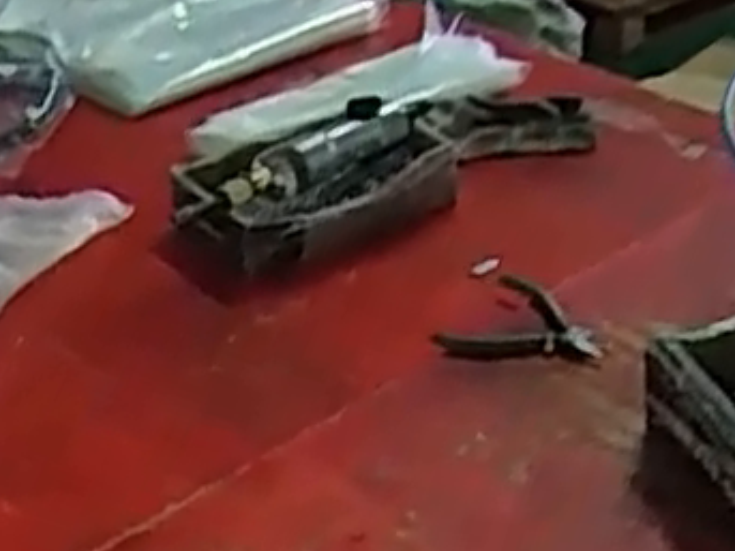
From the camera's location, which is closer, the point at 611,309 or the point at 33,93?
the point at 611,309

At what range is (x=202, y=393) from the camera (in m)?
0.979

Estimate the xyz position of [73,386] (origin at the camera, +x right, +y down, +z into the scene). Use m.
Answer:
(-0.193, 0.074, 1.019)

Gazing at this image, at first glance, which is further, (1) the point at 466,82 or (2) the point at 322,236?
(1) the point at 466,82

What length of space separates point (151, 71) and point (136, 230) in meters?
0.305

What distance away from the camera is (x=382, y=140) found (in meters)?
1.235

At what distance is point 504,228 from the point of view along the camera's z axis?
1152 mm

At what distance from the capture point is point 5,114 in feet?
4.746

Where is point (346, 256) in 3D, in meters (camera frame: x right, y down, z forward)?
(-0.016, -0.014, 1.133)

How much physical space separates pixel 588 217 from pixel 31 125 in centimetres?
54.9

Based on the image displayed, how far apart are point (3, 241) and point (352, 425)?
380 mm

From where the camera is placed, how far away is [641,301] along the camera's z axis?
1.092 meters

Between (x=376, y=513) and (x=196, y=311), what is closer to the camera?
(x=376, y=513)

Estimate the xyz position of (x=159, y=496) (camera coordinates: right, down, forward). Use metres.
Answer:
(-0.128, 0.136, 0.947)

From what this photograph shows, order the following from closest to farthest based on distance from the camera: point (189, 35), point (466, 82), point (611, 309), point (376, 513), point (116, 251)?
point (376, 513), point (611, 309), point (116, 251), point (466, 82), point (189, 35)

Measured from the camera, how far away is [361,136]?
123.0 cm

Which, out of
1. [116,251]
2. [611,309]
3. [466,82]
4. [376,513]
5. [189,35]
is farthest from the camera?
[189,35]

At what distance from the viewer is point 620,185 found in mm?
1211

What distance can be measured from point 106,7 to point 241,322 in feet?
2.176

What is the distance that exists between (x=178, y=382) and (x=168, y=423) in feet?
0.144

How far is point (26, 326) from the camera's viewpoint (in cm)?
110.5

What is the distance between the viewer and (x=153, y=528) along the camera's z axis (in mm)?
906

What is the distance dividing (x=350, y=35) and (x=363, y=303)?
47.4 cm
